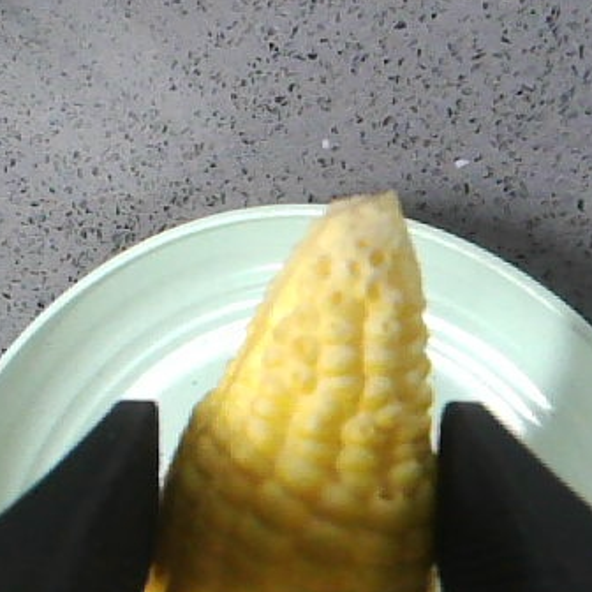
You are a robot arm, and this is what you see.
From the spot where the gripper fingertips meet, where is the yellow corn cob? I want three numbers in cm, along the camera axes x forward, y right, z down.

(-1.1, -0.2, 1.3)

